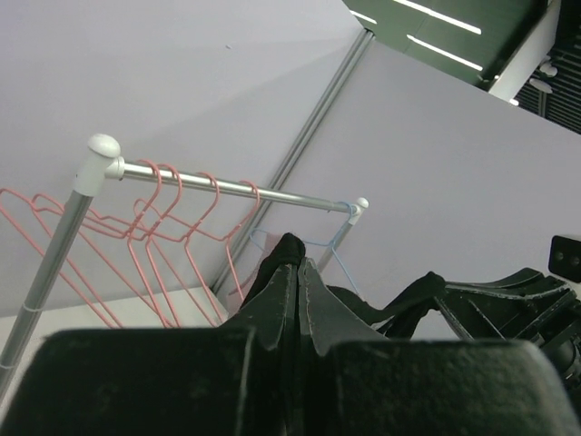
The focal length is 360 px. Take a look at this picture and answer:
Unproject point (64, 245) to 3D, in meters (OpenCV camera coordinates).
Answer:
(-0.246, 0.029, 0.376)

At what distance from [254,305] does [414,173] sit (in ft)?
2.795

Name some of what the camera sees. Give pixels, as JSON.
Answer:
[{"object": "light blue hanger", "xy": [333, 246]}]

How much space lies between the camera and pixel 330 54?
0.945m

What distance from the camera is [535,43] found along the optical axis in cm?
232.7

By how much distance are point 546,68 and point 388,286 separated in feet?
8.481

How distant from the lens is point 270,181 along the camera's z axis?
110.9cm

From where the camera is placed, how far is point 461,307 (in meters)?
0.316

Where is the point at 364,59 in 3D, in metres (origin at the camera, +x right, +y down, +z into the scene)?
(0.189, -0.434, 0.964)

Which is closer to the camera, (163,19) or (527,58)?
(163,19)

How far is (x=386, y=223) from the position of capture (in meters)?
0.913

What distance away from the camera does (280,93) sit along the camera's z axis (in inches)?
35.69

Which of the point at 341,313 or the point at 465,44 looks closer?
the point at 341,313

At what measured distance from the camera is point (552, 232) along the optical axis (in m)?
0.707

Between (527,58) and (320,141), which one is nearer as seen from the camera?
(320,141)

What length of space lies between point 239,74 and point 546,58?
2.710m

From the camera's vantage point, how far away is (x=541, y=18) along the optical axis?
2.193 meters

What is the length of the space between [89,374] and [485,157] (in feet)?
2.909
